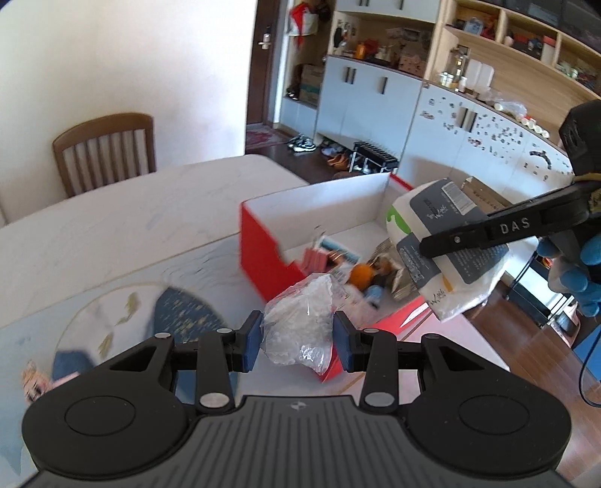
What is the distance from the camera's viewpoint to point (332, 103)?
2.327 meters

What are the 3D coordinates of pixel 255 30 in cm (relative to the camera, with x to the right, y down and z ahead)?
(-44.2, -232.9, 229.9)

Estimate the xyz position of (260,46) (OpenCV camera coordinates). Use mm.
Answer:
(-399, -2216, 2465)

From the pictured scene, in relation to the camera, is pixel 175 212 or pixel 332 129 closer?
pixel 175 212

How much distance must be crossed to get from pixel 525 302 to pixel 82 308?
2154 millimetres

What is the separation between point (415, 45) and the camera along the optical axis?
1728 mm

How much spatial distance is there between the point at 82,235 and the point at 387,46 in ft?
8.508

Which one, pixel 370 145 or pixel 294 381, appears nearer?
pixel 294 381

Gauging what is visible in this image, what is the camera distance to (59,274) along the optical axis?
0.329m

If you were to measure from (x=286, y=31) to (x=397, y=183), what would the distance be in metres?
2.855

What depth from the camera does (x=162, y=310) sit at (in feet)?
1.074

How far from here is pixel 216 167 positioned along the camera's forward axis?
62.1 cm

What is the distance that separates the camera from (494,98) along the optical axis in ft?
4.358

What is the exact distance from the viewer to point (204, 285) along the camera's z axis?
0.369 m

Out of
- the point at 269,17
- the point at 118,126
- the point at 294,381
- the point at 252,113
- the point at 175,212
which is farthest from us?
the point at 252,113

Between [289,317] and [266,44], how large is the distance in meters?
3.283

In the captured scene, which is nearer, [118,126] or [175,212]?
[175,212]

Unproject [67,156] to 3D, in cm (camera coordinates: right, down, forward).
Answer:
(-93.7, -38.0, 80.9)

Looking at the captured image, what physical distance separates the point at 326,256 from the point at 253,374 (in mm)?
177

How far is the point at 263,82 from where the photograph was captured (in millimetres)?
2804

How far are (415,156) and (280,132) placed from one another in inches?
66.13

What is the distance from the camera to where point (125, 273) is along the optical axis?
35.9cm

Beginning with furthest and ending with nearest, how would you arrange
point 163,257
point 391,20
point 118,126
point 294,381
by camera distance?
point 391,20 > point 118,126 > point 163,257 > point 294,381
